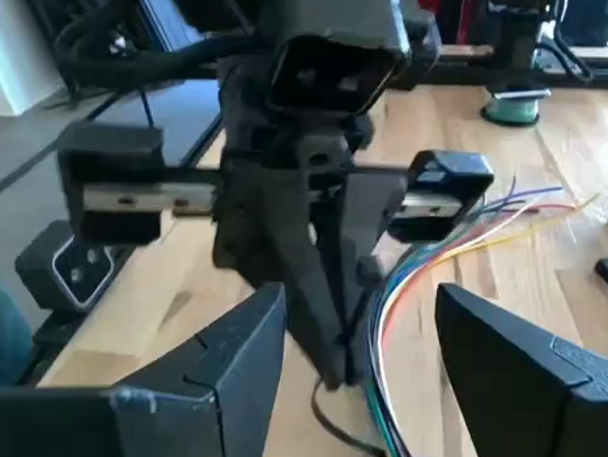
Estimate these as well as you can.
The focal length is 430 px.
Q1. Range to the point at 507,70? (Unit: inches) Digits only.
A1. 22

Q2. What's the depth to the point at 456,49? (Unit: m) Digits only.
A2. 0.65

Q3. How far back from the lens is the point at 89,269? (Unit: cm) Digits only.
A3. 29

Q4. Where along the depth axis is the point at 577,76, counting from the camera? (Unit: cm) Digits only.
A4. 52

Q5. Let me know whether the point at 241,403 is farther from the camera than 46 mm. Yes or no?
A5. yes

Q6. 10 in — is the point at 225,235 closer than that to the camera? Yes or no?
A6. yes

